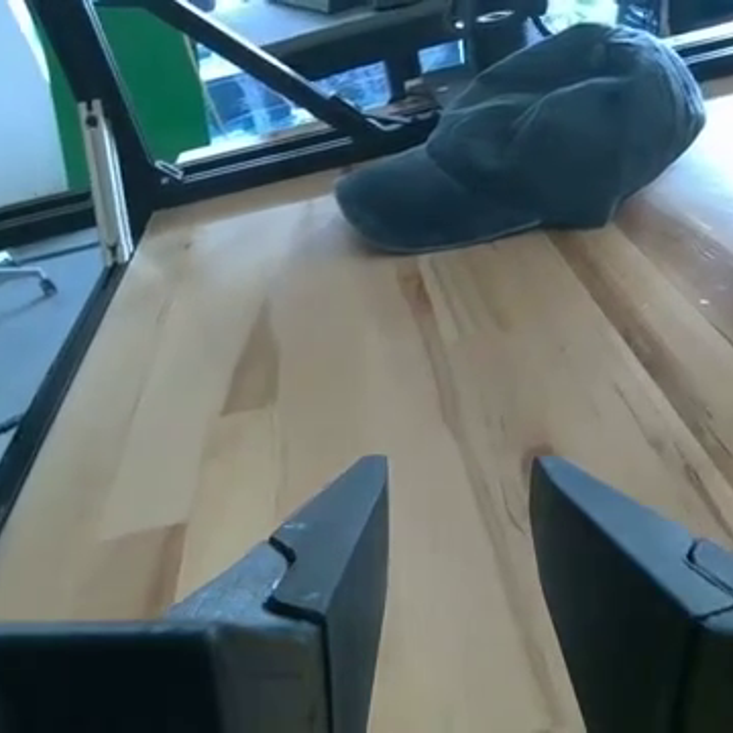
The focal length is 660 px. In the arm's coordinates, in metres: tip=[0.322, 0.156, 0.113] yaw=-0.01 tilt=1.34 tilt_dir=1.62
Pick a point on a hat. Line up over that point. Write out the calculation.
Hat: pixel (573, 121)
Going straight down, the gripper lands: below the image
Gap right in the image ≈ 0.083 m
Gap up in the image ≈ 0.348 m
Image right, in the arm's axes = (cos(yaw), sin(yaw)) = (cos(-0.01), sin(-0.01)) = (1.000, -0.010)
Image up, in the arm's axes = (-sin(yaw), cos(yaw)) = (0.010, 1.000)
Move = gap right * image right + gap up * image up = 0.083 * (1.000, -0.010) + 0.348 * (0.010, 1.000) = (0.086, 0.347) m
New position = tip + move = (0.322, 0.156) + (0.086, 0.347) = (0.408, 0.503) m
Length of the move = sqrt(0.086^2 + 0.347^2) = 0.357 m
Lined up already (within 0.02 m)? 0.357 >= 0.02, so no
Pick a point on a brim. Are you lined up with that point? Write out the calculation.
Brim: pixel (410, 210)
Going straight down, the gripper lands: below the image
Gap right in the image ≈ -0.031 m
Gap up in the image ≈ 0.355 m
Image right, in the arm's axes = (cos(yaw), sin(yaw)) = (cos(-0.01), sin(-0.01)) = (1.000, -0.010)
Image up, in the arm's axes = (-sin(yaw), cos(yaw)) = (0.010, 1.000)
Move = gap right * image right + gap up * image up = -0.031 * (1.000, -0.010) + 0.355 * (0.010, 1.000) = (-0.027, 0.355) m
New position = tip + move = (0.322, 0.156) + (-0.027, 0.355) = (0.295, 0.511) m
Length of the move = sqrt((-0.027)^2 + 0.355^2) = 0.356 m
Lined up (within 0.02 m)? 0.356 >= 0.02, so no
